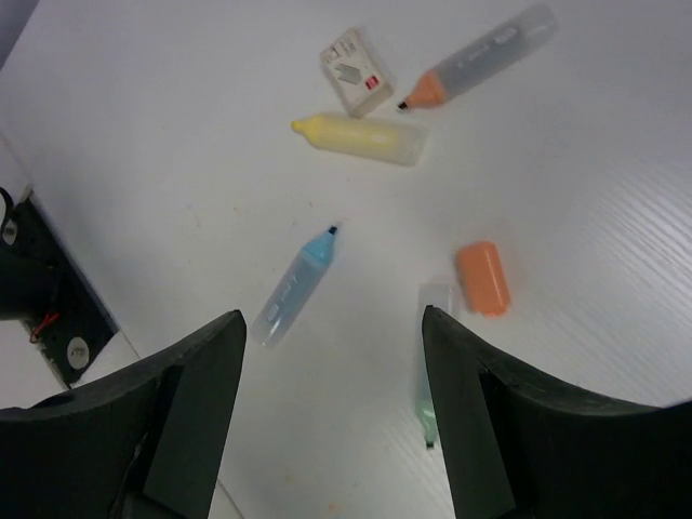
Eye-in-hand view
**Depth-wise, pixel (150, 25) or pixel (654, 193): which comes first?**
pixel (654, 193)

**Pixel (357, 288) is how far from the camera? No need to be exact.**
approx. 301 mm

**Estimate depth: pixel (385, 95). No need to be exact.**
approx. 298 mm

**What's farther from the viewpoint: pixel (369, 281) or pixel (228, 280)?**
pixel (228, 280)

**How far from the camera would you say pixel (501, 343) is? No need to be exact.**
approx. 260 mm

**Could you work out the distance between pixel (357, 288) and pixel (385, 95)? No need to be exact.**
approx. 136 mm

